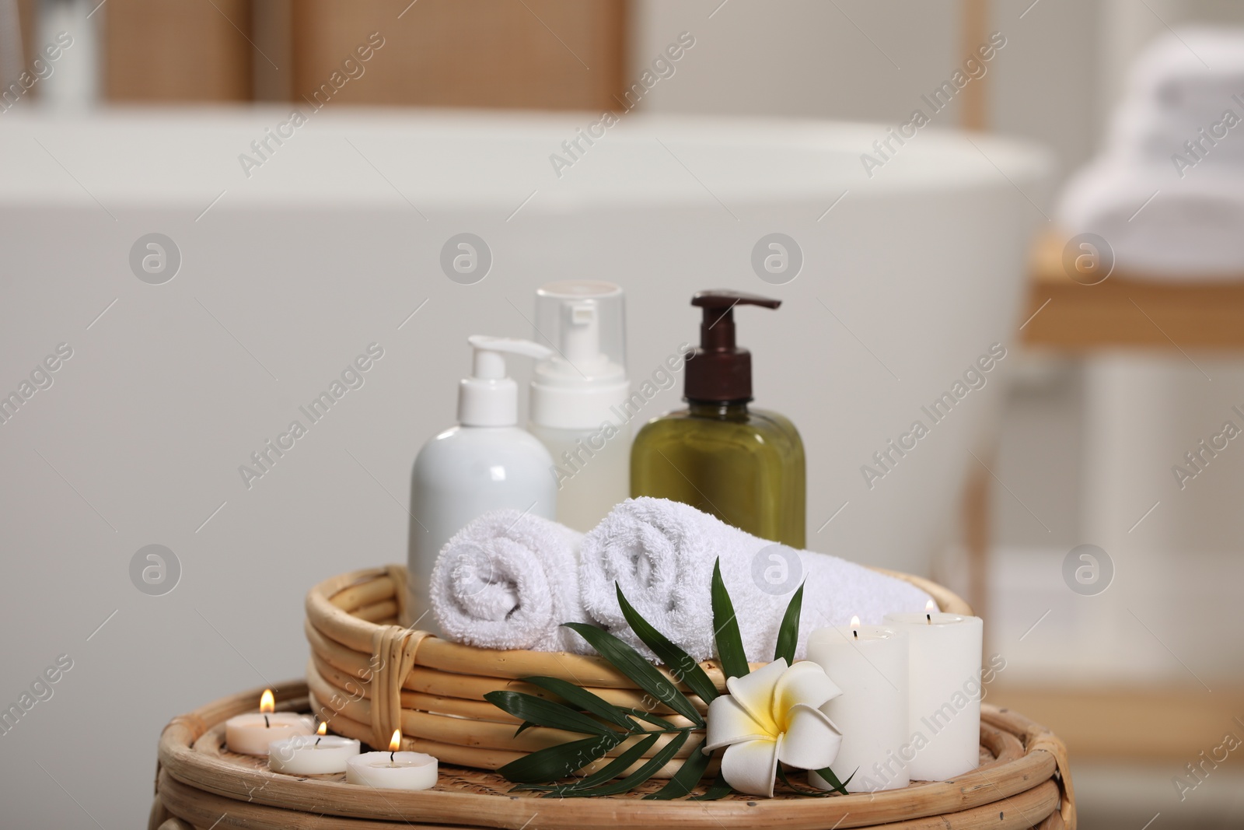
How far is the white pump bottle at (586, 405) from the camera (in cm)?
175.8
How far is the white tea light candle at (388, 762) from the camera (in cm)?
160.9
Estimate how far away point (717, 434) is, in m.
1.724
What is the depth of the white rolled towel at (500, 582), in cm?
164.6
